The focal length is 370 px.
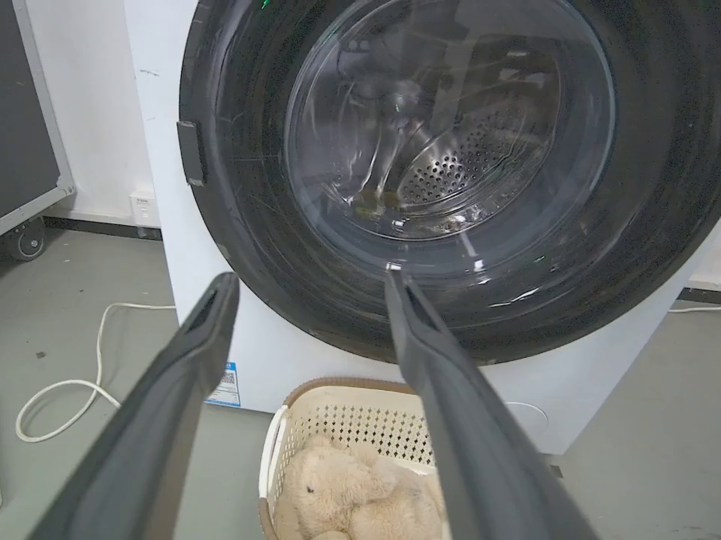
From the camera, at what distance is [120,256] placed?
99.9 cm

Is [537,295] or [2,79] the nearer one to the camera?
[537,295]

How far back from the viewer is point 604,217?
1.188 feet

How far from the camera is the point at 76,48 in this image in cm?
79.7

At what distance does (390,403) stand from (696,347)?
2.772 ft

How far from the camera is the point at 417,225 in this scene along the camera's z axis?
17.66 inches

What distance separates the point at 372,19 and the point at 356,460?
18.40 inches

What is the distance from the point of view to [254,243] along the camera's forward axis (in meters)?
0.386

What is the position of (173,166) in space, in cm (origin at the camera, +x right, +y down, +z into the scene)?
(-20.1, -11.1, 37.3)

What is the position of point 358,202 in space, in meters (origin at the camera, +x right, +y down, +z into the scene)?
(-0.003, -0.078, 0.433)

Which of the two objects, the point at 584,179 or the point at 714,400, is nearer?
the point at 584,179

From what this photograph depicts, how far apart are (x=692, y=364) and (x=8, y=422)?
1.383 metres

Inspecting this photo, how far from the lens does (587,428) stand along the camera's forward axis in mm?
698

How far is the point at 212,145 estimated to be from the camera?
1.100ft

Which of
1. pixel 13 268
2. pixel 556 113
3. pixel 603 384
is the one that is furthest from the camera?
pixel 13 268

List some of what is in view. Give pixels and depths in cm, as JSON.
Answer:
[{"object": "small dark block", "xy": [190, 154], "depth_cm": 32.6}, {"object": "drum", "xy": [468, 158], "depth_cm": 40.6}]

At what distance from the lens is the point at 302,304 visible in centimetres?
42.0

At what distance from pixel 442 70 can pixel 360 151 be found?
0.111m
